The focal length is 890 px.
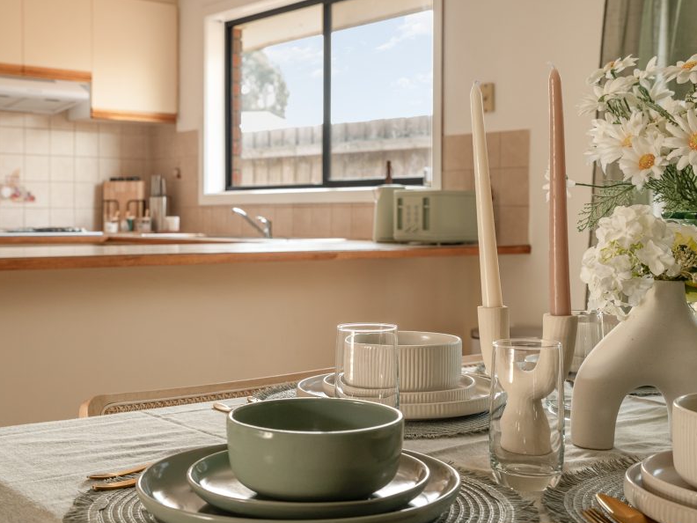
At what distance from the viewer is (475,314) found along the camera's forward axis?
3.71 meters

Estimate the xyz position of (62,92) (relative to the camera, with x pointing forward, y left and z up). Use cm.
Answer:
(499, 161, 95)

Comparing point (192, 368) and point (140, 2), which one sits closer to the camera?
point (192, 368)

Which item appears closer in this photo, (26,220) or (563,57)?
(563,57)

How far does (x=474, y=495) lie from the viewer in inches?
29.1

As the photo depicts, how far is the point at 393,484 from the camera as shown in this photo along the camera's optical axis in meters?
0.69

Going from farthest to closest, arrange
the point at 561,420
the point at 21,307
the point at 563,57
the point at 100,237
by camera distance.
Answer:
the point at 100,237
the point at 563,57
the point at 21,307
the point at 561,420

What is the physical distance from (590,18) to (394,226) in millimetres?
1059

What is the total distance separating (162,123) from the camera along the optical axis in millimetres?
5679

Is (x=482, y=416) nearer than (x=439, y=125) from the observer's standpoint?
Yes

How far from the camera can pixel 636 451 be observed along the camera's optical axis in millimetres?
920

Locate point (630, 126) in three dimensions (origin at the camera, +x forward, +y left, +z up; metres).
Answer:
(1.01, -0.32, 0.15)

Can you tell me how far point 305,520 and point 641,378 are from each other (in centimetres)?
45

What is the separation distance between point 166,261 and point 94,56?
10.0 ft

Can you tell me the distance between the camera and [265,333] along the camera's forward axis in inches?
124

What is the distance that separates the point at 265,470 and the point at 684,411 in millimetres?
303

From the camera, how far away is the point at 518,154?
3.55 m

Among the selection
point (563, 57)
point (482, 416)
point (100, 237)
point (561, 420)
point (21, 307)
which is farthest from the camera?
point (100, 237)

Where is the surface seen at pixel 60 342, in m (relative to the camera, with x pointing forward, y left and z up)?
(2.62, 0.85, -0.24)

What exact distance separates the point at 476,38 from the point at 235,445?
3311 millimetres

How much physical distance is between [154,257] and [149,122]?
3249 millimetres

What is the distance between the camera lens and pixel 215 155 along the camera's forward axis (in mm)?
5353

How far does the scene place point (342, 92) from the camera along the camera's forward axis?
4.67 meters
